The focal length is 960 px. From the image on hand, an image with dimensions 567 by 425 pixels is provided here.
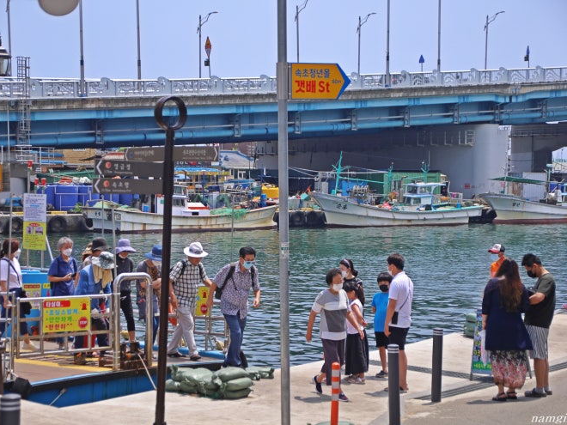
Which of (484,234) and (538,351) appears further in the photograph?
(484,234)

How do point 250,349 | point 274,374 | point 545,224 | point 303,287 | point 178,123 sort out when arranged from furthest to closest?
point 545,224, point 303,287, point 250,349, point 274,374, point 178,123

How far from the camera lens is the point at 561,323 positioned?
19.0 meters

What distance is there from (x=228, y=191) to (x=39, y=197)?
196 ft

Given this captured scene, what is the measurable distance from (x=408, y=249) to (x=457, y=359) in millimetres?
37959

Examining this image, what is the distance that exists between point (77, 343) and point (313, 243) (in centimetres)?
4289

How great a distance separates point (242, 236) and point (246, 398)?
51.0 m

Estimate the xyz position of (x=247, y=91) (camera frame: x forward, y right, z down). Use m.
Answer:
(68.37, -2.54, -8.62)

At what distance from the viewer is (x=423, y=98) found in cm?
7753

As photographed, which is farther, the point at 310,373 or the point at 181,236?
the point at 181,236

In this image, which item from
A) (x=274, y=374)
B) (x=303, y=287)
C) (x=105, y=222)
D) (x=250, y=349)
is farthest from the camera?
(x=105, y=222)

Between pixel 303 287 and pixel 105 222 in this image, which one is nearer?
pixel 303 287

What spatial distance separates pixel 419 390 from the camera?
13.6 m

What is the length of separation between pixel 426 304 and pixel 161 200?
39115 millimetres

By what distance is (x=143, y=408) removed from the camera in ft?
40.9

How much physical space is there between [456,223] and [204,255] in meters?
63.5

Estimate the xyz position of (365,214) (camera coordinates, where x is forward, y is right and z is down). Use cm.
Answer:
(7320, 625, 13)

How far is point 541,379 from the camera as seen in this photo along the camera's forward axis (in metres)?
12.6

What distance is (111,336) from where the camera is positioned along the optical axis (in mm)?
14408

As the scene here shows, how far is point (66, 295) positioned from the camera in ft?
51.3

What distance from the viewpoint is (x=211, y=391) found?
42.7ft

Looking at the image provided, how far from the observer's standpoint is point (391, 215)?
7396 centimetres

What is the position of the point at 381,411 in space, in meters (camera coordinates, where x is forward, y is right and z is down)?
(12.39, 1.26, 2.57)
